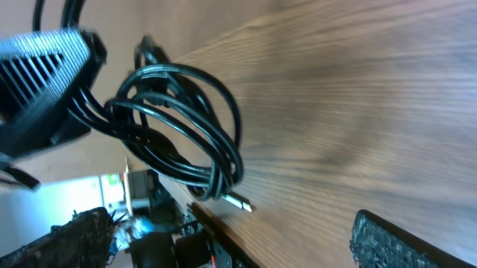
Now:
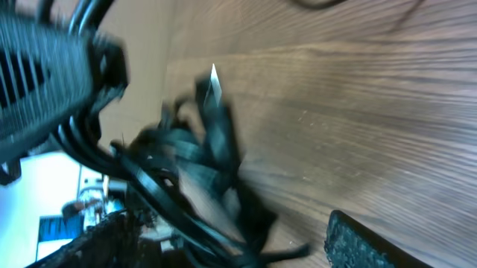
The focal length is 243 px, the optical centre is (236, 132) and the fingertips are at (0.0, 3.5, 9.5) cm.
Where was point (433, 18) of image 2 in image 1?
out of view
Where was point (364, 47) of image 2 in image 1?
[286, 13]
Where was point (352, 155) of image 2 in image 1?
[298, 110]
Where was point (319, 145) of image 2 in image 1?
[273, 110]
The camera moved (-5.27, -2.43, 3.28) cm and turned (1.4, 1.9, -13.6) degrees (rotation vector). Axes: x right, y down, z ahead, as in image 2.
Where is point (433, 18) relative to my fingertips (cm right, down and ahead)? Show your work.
Same point in image 1: out of view, so can't triangulate
Depth by eye ~ 19.3 cm
Right of the camera ~ 15.9 cm
Down from the camera ~ -9.2 cm
Offset = (right, down, depth) - fingertips = (15.9, -9.2, 19.3) - (0.0, 3.5, 9.5) = (15.9, -12.7, 9.8) cm
Between the fingers? no
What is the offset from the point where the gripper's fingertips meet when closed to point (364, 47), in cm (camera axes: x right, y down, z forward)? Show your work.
Same point in image 1: (286, 13)
Lens distortion: small
Without the rotation = (286, 13) rotated by (-1.4, -1.9, 13.6) degrees = (303, 35)
Parallax in x = 303 - 364 = -61 px
Pixels from centre = 303 - 236 = 67 px
Depth = (focal length * move right - pixels from centre * move ahead) / parallax = (243 * (-5.27) - 67 * 3.28) / (-61) = (-1280.61 - 219.76) / (-61) = -1500.37 / (-61) = 24.6 cm
Right of the camera ~ 13.2 cm
Down from the camera ~ -8.8 cm
Offset = (right, down, depth) - fingertips = (13.2, -8.8, 24.6) - (0.0, 3.5, 9.5) = (13.2, -12.3, 15.1) cm
Between the fingers? no
